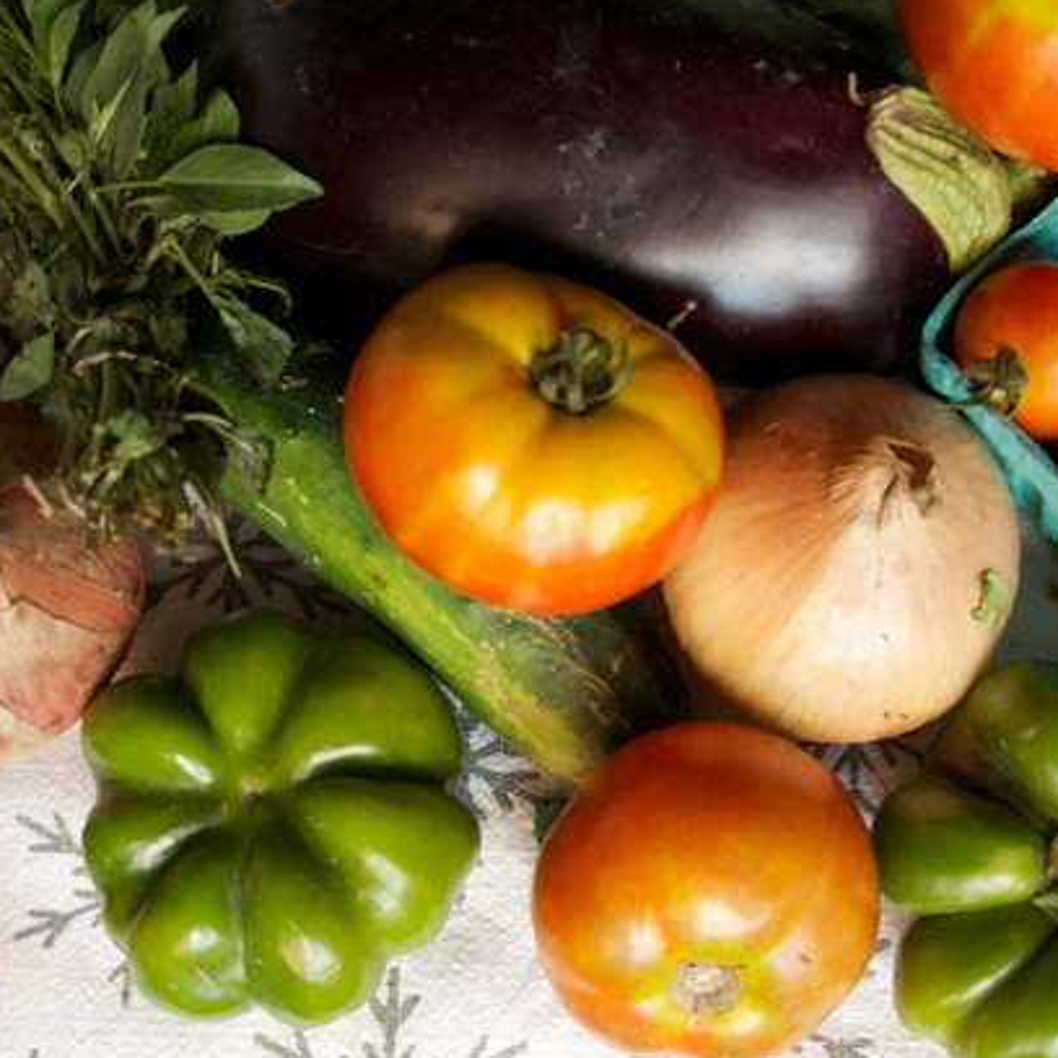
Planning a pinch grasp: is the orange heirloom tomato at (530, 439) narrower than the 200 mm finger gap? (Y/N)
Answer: Y
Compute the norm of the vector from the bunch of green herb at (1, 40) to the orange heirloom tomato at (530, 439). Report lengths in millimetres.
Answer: 189 mm
